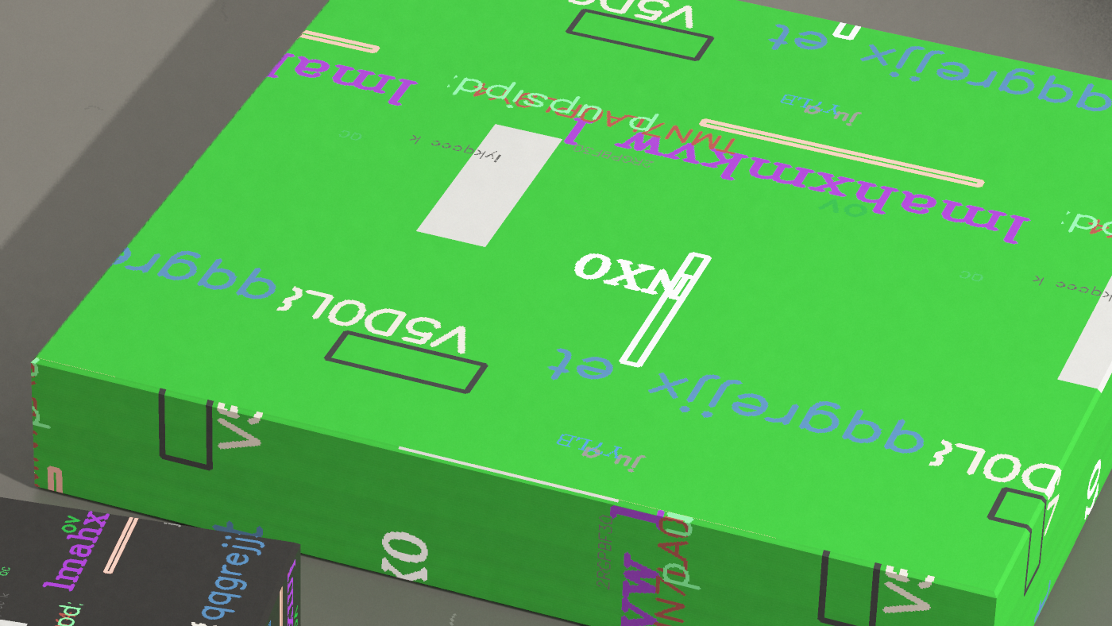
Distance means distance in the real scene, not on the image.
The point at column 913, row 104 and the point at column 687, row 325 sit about 96 mm from each other.
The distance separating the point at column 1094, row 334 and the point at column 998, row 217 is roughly 43 mm.
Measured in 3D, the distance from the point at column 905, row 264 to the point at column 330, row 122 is 123 mm.
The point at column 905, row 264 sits 1013 mm from the camera.
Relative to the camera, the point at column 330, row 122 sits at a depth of 1050 mm.
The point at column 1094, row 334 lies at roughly 995 mm from the camera.
